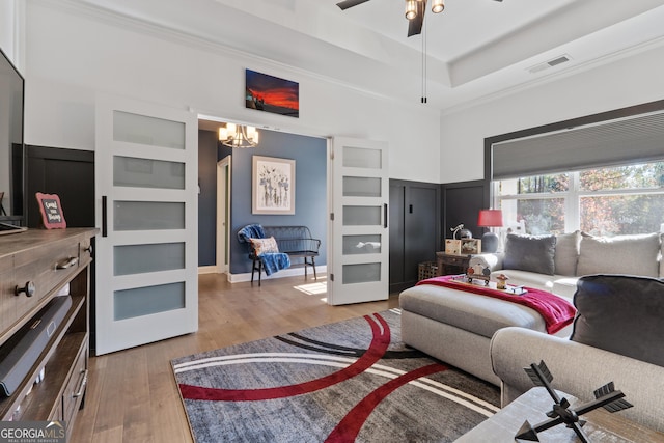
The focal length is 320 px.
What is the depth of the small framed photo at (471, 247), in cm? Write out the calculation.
Edges: (461, 246), (481, 246)
Physical span ≈ 26.9 cm
Span in pixels = 481 - 461 = 20 px
Distance from the camera = focal length * physical span / span in pixels = 320 * 26.9 / 20 = 430.4 cm
